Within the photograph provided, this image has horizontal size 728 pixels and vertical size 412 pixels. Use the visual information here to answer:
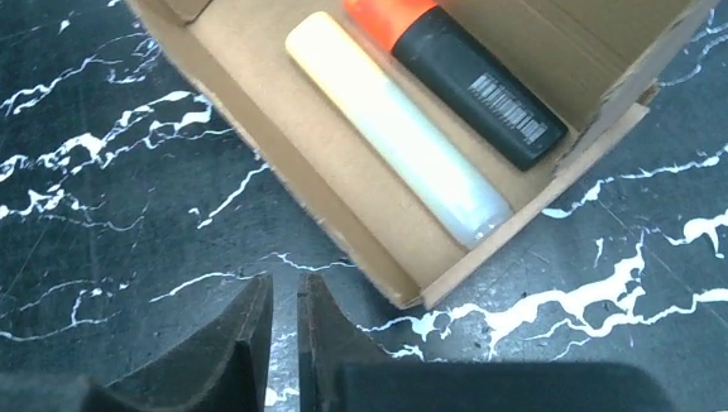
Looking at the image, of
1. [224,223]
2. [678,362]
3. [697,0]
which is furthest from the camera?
[224,223]

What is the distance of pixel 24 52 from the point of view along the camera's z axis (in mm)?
277

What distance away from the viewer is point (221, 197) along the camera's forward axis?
0.796 feet

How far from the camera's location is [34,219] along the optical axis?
0.824ft

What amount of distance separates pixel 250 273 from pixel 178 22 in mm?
125

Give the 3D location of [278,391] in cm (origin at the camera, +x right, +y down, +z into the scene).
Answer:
(-3.5, 7.5, 21.8)

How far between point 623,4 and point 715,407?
0.145 meters

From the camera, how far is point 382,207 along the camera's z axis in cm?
23.1

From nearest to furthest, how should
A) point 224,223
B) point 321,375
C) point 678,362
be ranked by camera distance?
point 321,375 → point 678,362 → point 224,223

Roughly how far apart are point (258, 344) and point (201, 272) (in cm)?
12.9

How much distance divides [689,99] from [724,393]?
0.368ft

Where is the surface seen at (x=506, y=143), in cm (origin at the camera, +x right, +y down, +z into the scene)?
(5.4, -2.4, 21.8)

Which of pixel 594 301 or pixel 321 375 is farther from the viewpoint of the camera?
pixel 594 301

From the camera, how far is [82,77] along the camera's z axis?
0.268 metres

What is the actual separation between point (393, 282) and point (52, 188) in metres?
0.175

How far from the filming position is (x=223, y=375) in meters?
0.076

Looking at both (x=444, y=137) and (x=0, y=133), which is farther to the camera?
(x=0, y=133)

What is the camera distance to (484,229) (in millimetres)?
210

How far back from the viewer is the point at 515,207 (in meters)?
0.224

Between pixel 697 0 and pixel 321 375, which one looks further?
pixel 697 0

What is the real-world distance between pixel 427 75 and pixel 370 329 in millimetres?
105

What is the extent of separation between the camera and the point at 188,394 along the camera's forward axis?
6.6cm

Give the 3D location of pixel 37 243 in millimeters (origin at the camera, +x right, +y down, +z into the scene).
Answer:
(-157, 18, 247)
